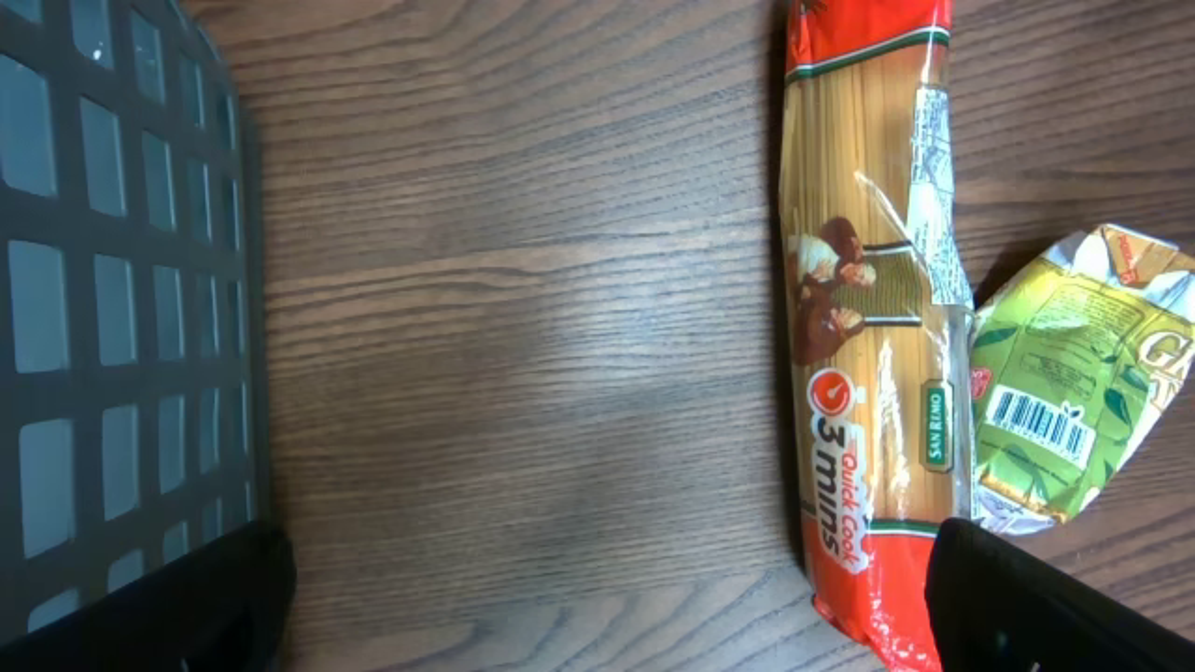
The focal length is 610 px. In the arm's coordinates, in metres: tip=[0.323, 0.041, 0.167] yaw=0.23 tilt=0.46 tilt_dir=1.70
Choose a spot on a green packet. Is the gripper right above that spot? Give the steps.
Green packet: at (1080, 346)
Going straight down, the gripper lands at: (577, 416)
Gap right in the picture ≈ 0.193 m
Gap up in the picture ≈ 0.034 m
Picture right, in the arm's axes = (cos(yaw), sin(yaw)) = (cos(0.23), sin(0.23)) = (0.974, 0.228)
Picture up, in the arm's axes = (-sin(yaw), cos(yaw)) = (-0.228, 0.974)
Move = gap right × picture right + gap up × picture up = 0.193 × (0.974, 0.228) + 0.034 × (-0.228, 0.974) = (0.180, 0.077) m
Goal = tip + move = (0.323, 0.041) + (0.180, 0.077) = (0.503, 0.118) m
Length of the move = √(0.180² + 0.077²) = 0.196 m
Lined up (within 0.02 m)? 0.196 ≥ 0.02, so no
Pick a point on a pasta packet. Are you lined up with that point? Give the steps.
Pasta packet: at (872, 269)
Going straight down, the gripper lands at: (577, 416)
Gap right in the picture ≈ 0.108 m
Gap up in the picture ≈ 0.061 m
Picture right, in the arm's axes = (cos(yaw), sin(yaw)) = (cos(0.23), sin(0.23)) = (0.974, 0.228)
Picture up, in the arm's axes = (-sin(yaw), cos(yaw)) = (-0.228, 0.974)
Move = gap right × picture right + gap up × picture up = 0.108 × (0.974, 0.228) + 0.061 × (-0.228, 0.974) = (0.091, 0.084) m
Goal = tip + move = (0.323, 0.041) + (0.091, 0.084) = (0.414, 0.125) m
Length of the move = √(0.091² + 0.084²) = 0.124 m
Lined up (within 0.02 m)? 0.124 ≥ 0.02, so no
